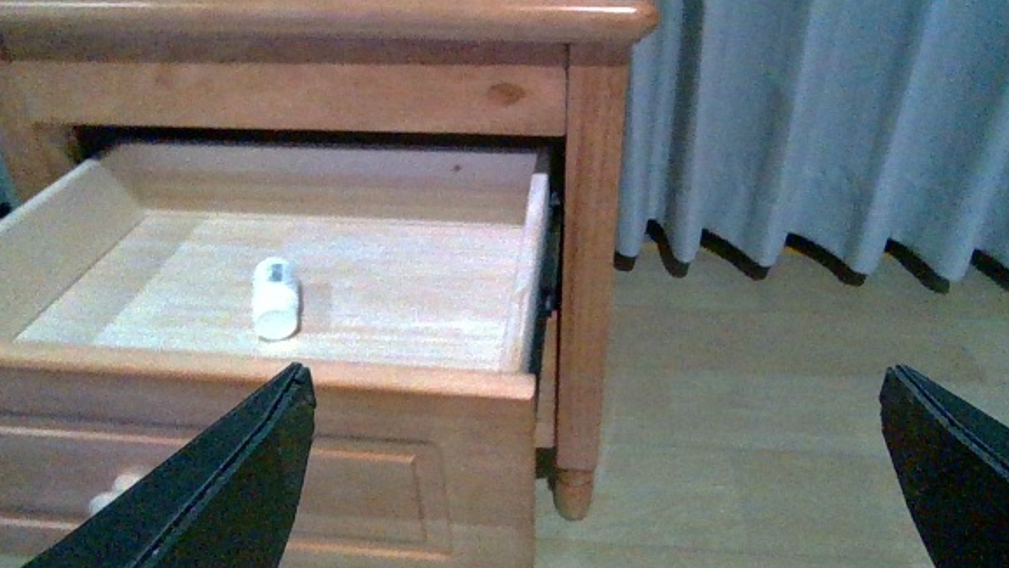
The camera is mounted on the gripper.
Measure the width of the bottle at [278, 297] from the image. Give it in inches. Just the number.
1.1
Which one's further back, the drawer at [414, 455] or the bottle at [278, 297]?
bottle
